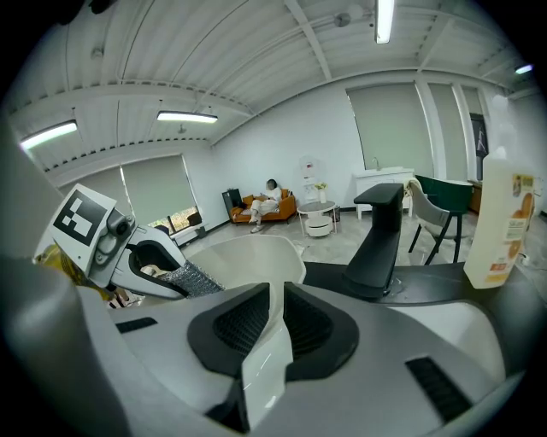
Q1. Would the pan at (249, 255) be more than 0.61 meters from the camera in this shot? Write 1 for yes and 0 for no.
A1. 0

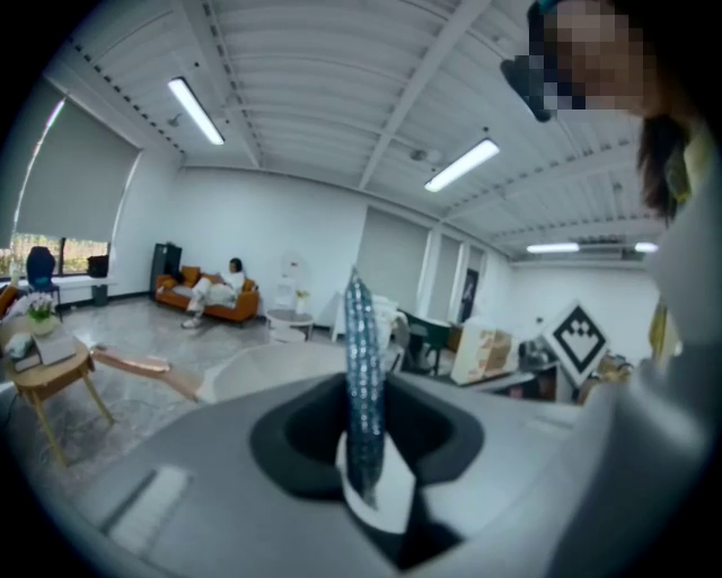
Q2. Would the scrubber at (361, 362) be more than 0.05 meters from the camera in this shot? Write 1 for yes and 0 for no.
A2. 1

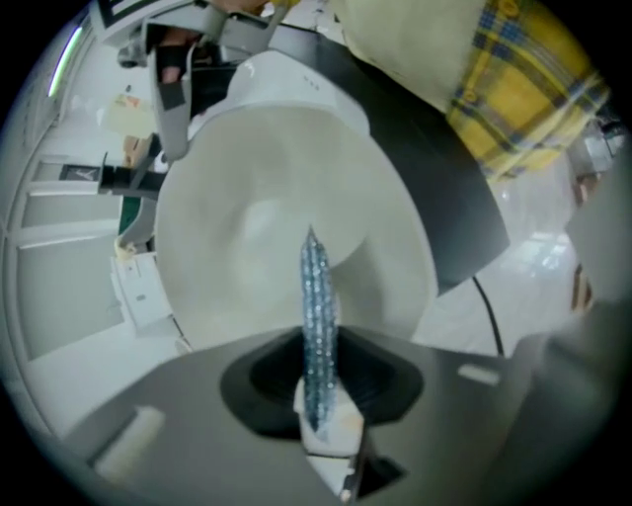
Q3. Would point (444, 168) be more than 0.07 meters from the camera in this shot? Write 1 for yes and 0 for no.
A3. 1

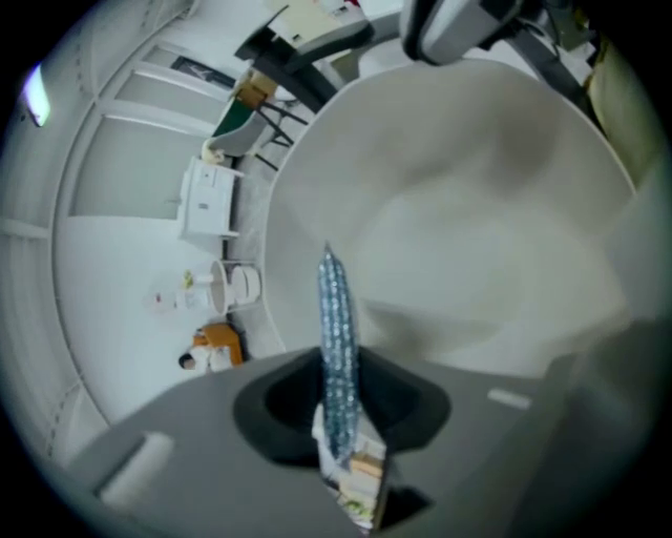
Q4. Would the thin silvery scrubber at (337, 314) be more than 0.22 meters from the camera in this shot? Write 1 for yes and 0 for no.
A4. 0

